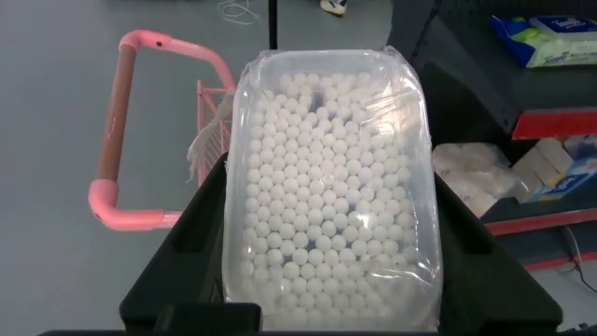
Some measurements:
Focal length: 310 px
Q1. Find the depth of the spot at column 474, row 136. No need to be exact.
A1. The depth is 100 cm.

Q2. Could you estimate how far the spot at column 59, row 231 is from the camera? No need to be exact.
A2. 125 cm or so.

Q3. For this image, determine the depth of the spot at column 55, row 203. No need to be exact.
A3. Maybe 131 cm.

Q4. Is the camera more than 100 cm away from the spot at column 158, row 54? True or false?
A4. True

